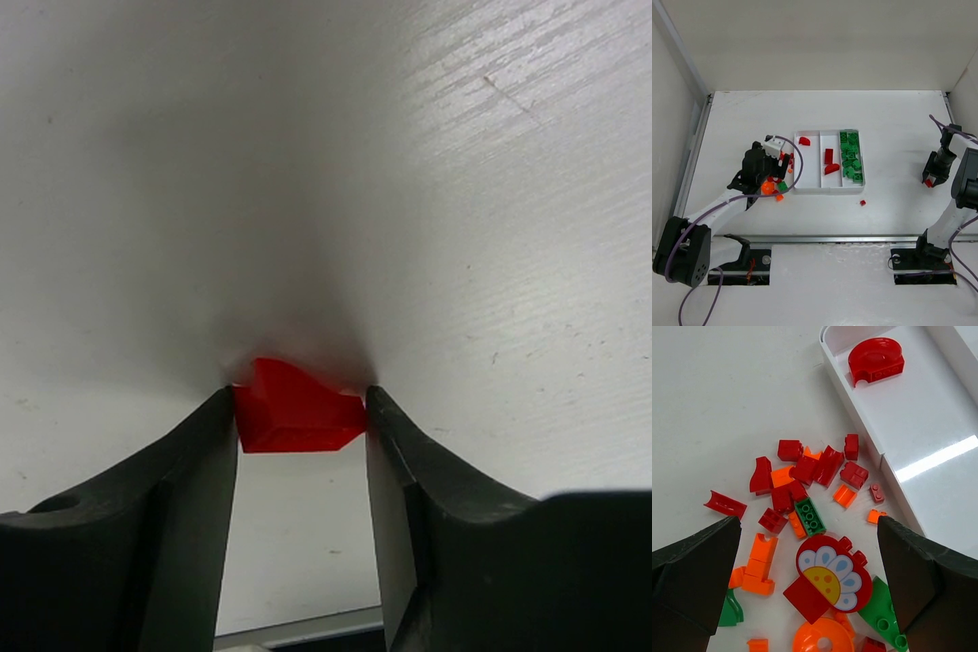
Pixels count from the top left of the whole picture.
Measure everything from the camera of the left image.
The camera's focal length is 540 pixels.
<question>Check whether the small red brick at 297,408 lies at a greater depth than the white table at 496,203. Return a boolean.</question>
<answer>true</answer>
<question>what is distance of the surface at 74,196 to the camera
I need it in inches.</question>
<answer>roughly 4.0 in</answer>
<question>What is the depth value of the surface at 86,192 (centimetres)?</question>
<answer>roughly 10.1 cm</answer>
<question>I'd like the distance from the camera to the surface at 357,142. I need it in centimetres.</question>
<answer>roughly 9.6 cm</answer>
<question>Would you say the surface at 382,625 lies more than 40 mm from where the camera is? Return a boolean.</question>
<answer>true</answer>
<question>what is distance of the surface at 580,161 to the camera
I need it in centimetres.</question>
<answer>roughly 10.1 cm</answer>
